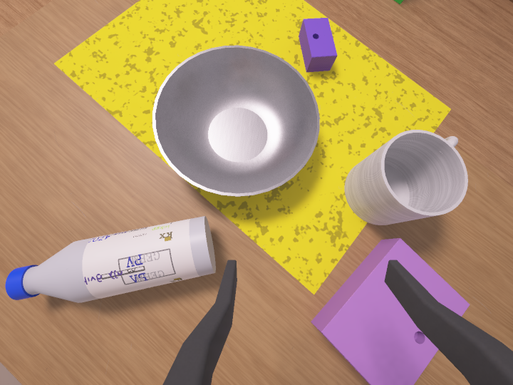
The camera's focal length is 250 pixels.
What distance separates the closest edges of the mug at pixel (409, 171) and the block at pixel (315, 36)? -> 14 centimetres
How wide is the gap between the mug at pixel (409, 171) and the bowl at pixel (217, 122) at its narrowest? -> 6 centimetres
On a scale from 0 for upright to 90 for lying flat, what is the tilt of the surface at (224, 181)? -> 46°
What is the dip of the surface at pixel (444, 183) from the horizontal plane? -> 90°
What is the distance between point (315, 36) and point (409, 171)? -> 22 centimetres
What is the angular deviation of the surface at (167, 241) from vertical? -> 73°
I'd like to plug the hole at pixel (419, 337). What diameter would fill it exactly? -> 1 centimetre
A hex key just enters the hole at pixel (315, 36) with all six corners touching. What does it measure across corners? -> 1 centimetre
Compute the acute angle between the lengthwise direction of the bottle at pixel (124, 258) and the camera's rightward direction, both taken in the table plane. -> 12°
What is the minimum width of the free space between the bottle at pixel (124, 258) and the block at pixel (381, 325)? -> 12 centimetres
